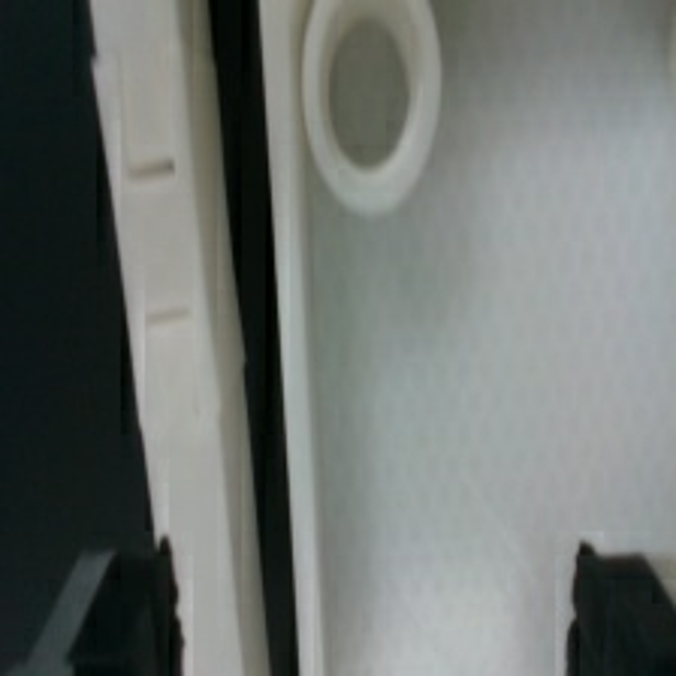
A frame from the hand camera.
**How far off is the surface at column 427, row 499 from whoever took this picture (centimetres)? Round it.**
15 centimetres.

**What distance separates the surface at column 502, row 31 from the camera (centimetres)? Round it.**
14 centimetres.

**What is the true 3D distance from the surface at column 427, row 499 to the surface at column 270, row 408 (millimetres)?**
54 millimetres.

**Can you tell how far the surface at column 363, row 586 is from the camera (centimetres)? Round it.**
16 centimetres.

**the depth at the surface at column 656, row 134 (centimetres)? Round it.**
14 centimetres.

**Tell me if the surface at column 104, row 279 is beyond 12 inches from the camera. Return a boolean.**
False

